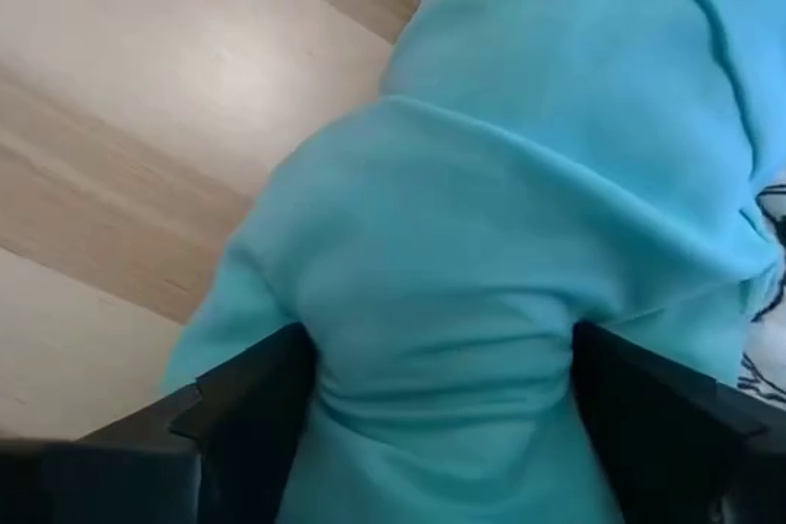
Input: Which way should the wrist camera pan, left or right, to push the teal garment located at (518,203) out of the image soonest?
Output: left
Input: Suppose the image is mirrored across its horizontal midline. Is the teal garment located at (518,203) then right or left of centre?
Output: right
